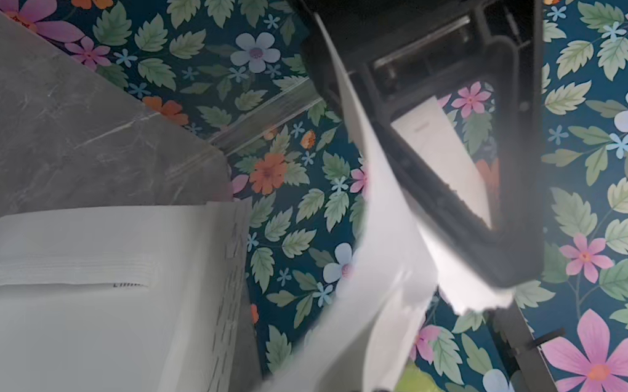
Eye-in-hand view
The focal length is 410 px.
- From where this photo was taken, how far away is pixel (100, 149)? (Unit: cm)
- 61cm
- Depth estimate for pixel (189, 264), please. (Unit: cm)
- 32cm
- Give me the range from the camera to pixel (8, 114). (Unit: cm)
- 51cm
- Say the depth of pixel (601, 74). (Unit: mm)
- 579mm
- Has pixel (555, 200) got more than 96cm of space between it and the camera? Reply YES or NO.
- NO
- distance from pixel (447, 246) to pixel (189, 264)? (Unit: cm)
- 24cm
